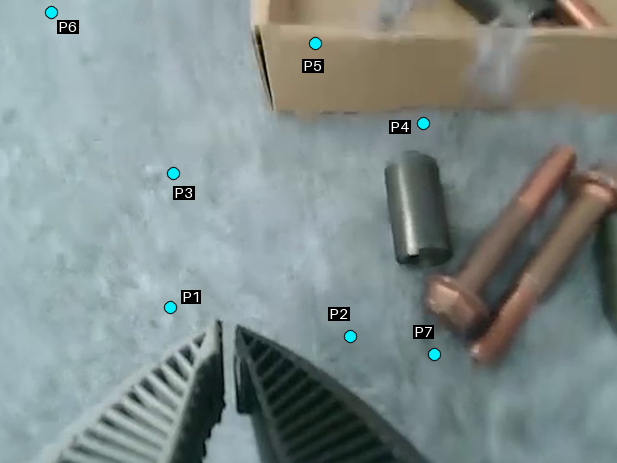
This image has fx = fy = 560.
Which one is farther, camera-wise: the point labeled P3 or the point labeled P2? The point labeled P3.
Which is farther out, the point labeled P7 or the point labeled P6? The point labeled P6.
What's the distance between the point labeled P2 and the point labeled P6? Approx. 18.3 centimeters.
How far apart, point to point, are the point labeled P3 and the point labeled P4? Approx. 9.1 centimeters.
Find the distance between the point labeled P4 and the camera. Approx. 20.5 centimeters.
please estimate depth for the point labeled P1 Approx. 18.2 centimeters.
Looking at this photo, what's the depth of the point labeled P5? Approx. 18.4 centimeters.
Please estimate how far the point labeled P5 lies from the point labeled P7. Approx. 10.4 centimeters.
